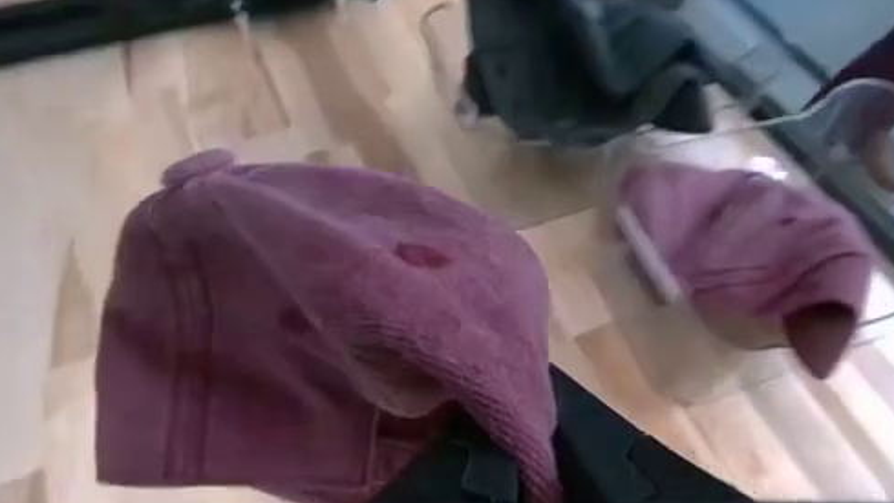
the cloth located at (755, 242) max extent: 0.157 metres
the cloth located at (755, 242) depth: 0.340 metres
